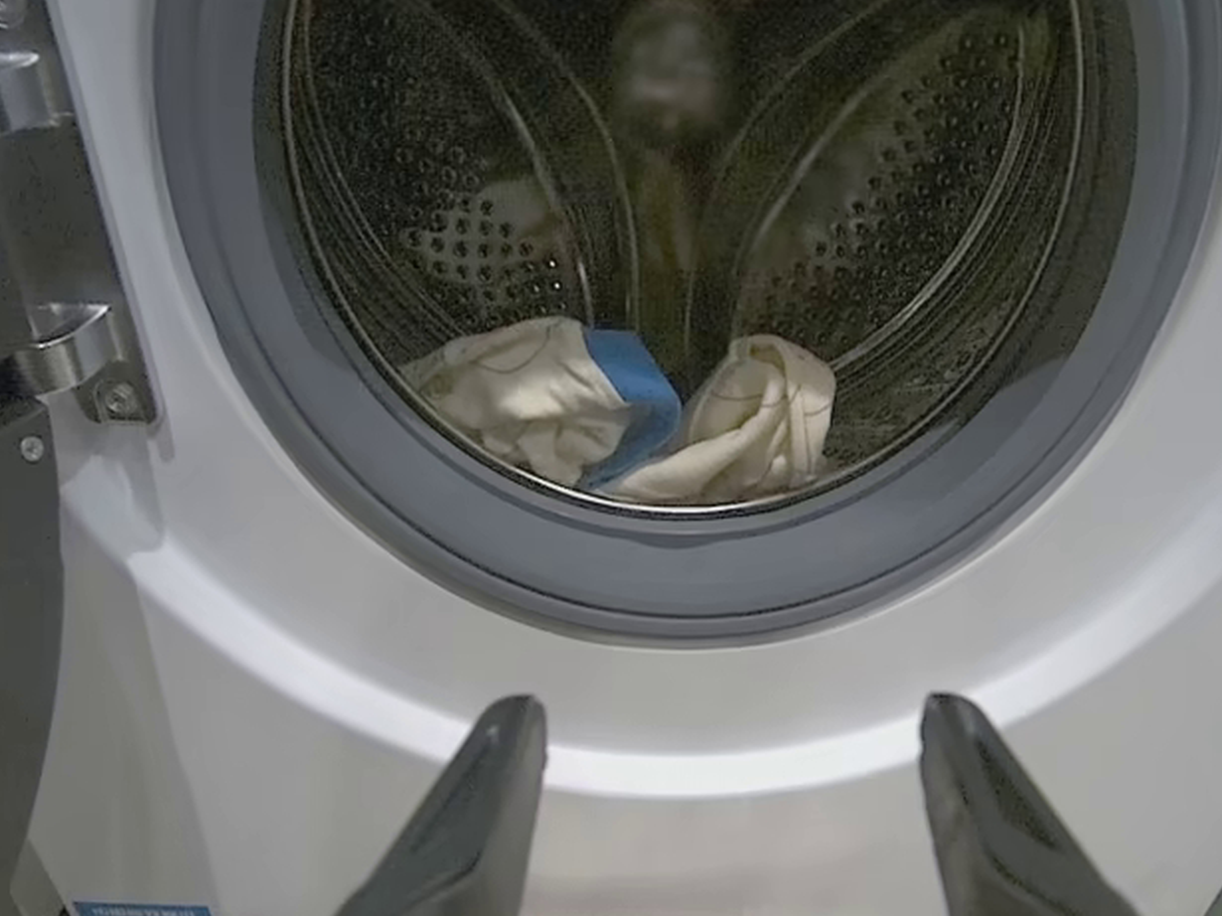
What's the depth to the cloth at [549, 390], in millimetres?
About 416 millimetres
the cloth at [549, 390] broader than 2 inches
Yes
